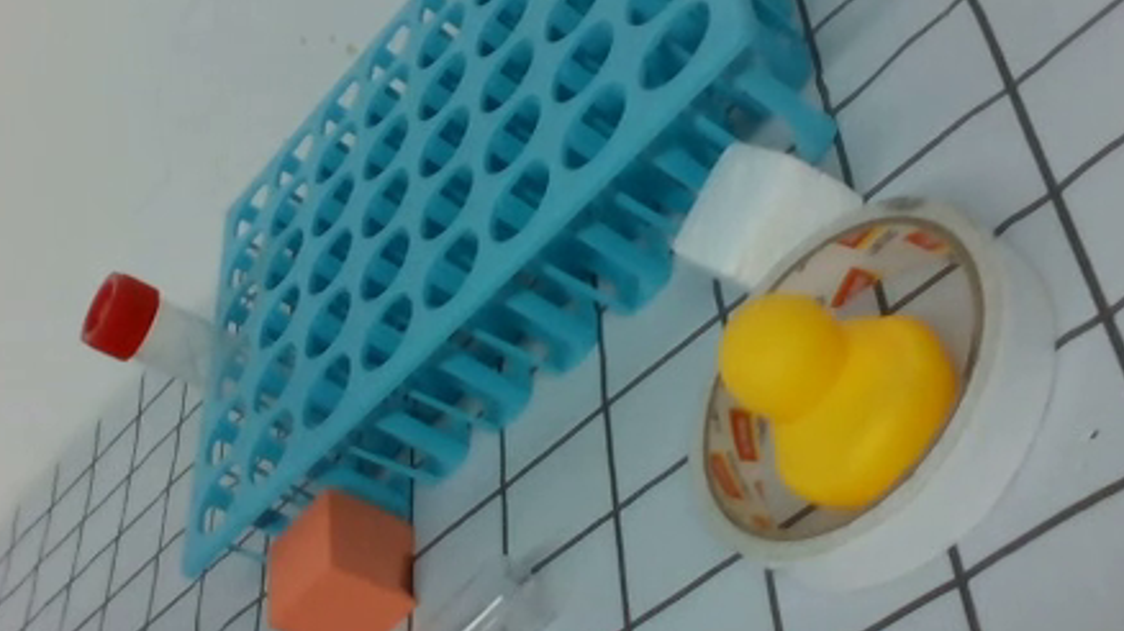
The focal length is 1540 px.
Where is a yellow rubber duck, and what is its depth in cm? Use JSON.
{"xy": [853, 393], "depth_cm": 32.8}
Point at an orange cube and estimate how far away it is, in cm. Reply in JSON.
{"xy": [340, 565], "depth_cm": 46.4}
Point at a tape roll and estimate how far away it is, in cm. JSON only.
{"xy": [912, 257], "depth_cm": 36.0}
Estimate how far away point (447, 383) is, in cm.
47.7
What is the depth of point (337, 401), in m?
0.502
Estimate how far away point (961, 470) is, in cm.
31.0
